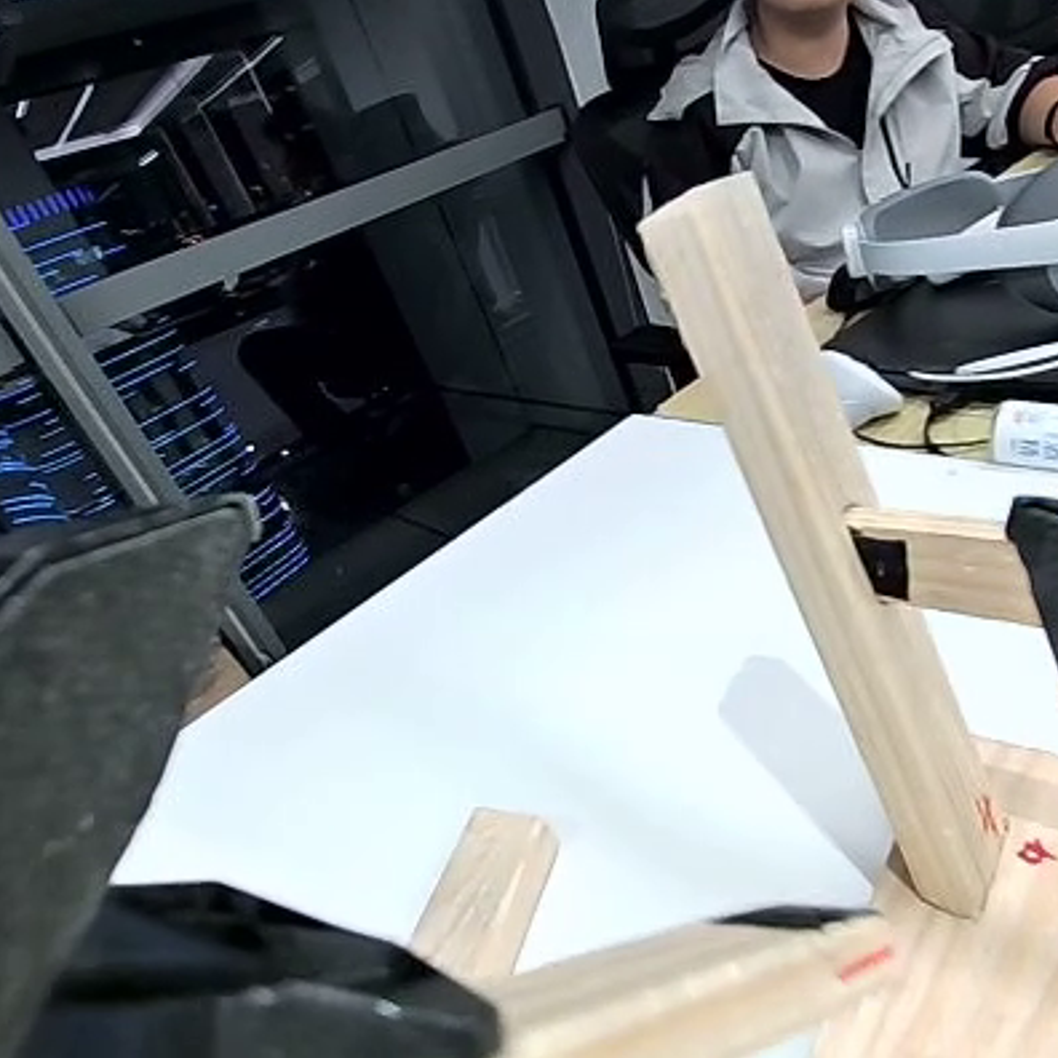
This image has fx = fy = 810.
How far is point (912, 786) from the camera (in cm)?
22.9
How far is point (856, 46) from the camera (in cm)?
105.5
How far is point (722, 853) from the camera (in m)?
0.307
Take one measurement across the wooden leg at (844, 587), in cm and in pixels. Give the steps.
Real size ≈ 21.7 cm
Edge pixels: (692, 194), (972, 916)
Apparent size = √((972 - 692)² + (916 - 194)²) = 774 px
